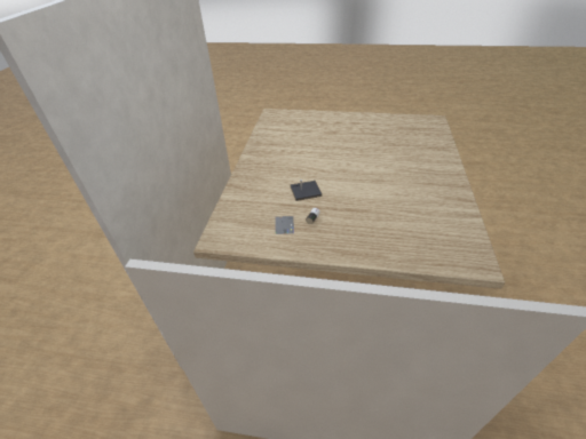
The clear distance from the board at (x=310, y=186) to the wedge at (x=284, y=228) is 3.4 in.
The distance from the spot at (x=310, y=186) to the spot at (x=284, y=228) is 8.2 in.
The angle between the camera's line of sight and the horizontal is 43 degrees.
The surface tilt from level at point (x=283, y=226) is 13 degrees.
